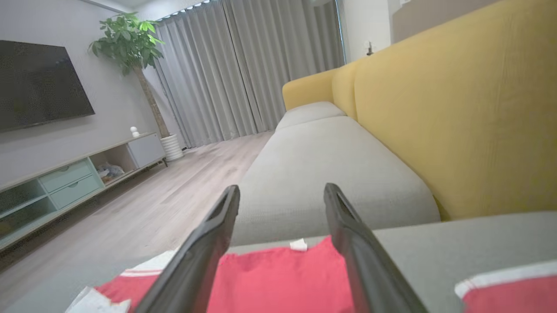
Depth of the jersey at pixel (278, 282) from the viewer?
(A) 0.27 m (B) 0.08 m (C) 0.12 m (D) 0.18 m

A

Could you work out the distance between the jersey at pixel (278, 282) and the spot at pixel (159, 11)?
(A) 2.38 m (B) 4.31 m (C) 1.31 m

B

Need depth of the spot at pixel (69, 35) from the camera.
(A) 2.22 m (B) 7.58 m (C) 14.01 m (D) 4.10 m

A

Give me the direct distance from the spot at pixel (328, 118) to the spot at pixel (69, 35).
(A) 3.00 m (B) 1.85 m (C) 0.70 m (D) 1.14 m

A

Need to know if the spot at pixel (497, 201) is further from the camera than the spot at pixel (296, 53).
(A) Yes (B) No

B

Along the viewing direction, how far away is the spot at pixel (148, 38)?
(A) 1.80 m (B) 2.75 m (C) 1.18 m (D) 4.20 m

B

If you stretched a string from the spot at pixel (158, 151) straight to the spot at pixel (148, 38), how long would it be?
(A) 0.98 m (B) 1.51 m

B

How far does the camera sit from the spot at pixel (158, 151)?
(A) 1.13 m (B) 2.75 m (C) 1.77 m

B

